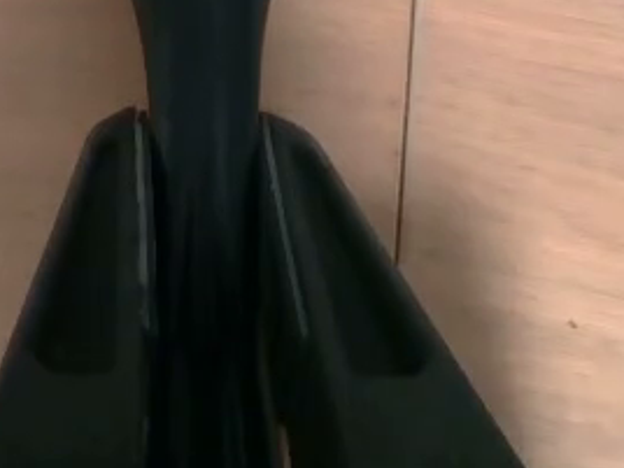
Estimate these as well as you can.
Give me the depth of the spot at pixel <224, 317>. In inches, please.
4.2 in.
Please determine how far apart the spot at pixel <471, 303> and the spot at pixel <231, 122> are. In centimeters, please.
5.1 cm.
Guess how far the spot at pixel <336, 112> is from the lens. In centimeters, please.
13.6 cm.
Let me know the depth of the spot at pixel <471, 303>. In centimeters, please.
13.5 cm.
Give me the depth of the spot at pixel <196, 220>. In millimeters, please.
109 mm.
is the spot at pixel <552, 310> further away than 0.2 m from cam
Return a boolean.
False
